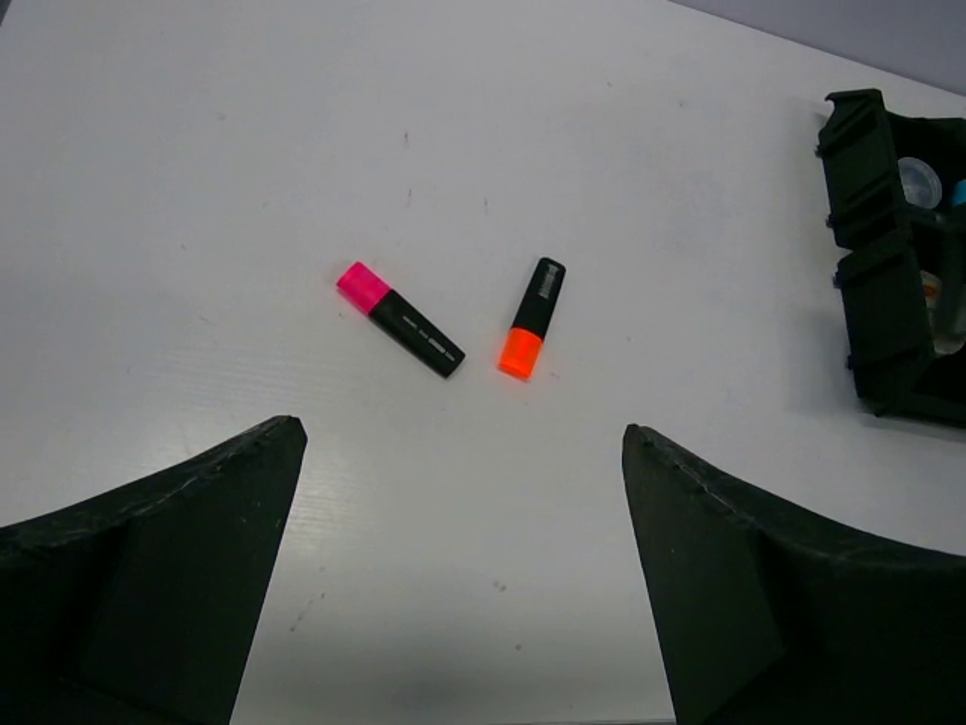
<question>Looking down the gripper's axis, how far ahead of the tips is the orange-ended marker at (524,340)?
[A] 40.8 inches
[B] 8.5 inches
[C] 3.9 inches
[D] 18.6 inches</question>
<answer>[B]</answer>
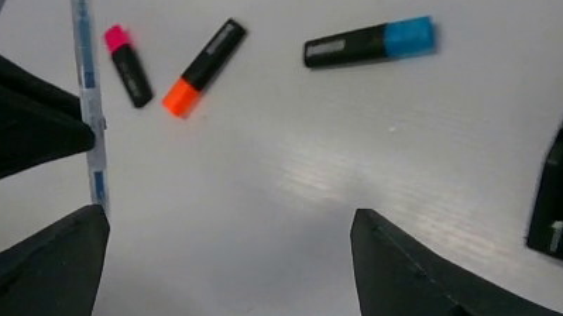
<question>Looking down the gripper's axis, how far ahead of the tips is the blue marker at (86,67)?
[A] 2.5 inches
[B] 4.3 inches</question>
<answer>[B]</answer>
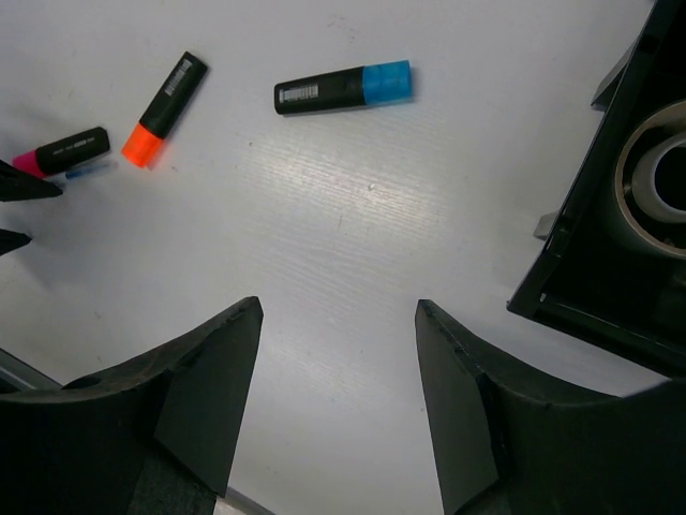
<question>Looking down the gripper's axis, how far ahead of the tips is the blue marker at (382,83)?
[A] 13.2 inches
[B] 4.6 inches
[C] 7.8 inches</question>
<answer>[C]</answer>
